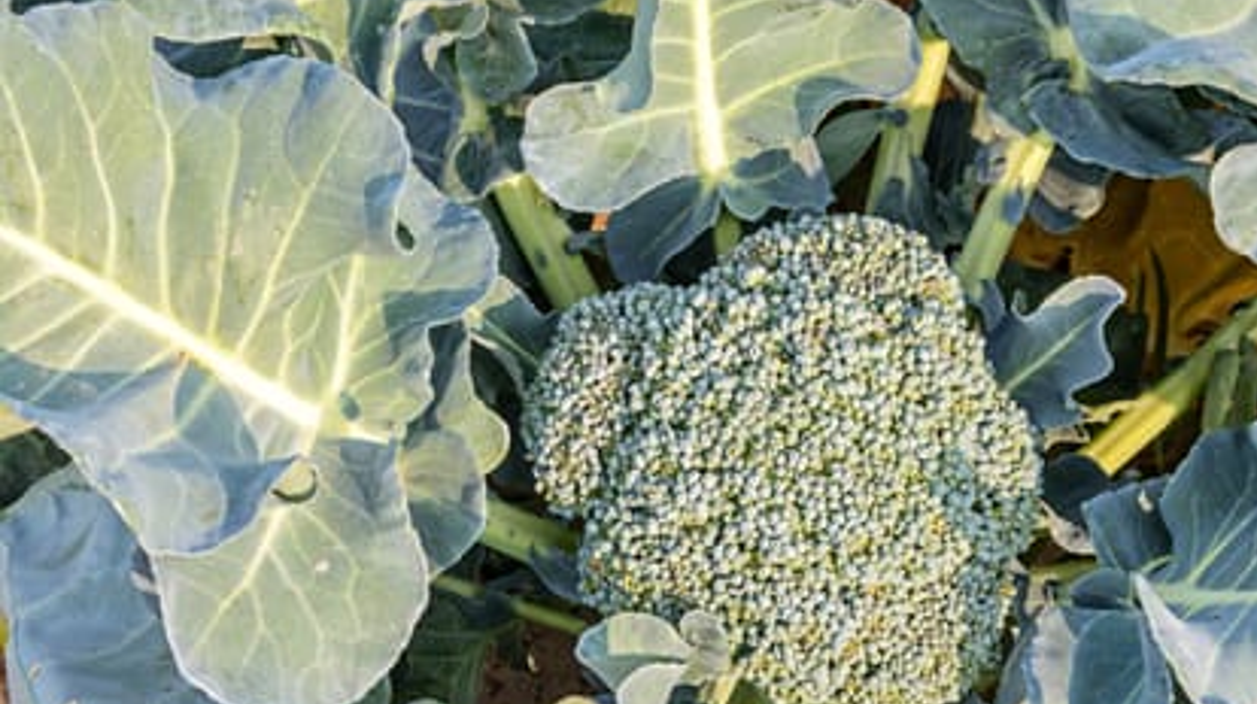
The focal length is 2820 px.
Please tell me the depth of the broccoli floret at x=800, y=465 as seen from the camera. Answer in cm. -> Close to 78.8cm.
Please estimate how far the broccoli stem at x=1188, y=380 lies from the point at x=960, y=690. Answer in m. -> ~0.135m
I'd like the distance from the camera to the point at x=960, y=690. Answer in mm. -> 819mm or so.
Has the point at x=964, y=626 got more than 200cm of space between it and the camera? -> No.
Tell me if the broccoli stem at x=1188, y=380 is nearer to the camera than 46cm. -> No.
